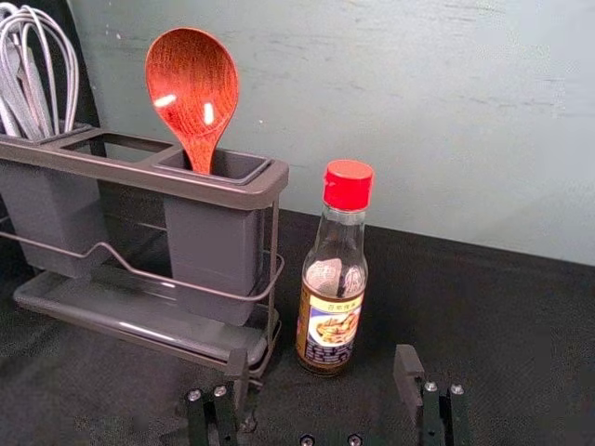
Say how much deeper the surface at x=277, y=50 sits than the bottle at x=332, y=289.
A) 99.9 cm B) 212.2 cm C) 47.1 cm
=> C)
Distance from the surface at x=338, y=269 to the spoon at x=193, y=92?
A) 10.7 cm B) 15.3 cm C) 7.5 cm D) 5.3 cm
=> B)
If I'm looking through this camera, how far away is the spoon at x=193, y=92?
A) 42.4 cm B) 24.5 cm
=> B)
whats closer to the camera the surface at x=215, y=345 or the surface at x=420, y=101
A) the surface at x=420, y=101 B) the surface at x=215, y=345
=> B)
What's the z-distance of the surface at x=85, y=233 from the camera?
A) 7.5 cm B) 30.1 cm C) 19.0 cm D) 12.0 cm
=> B)
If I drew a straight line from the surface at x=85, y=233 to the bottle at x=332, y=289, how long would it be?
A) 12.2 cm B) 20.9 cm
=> B)
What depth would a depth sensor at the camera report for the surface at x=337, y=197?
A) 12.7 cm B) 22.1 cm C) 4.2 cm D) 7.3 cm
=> B)
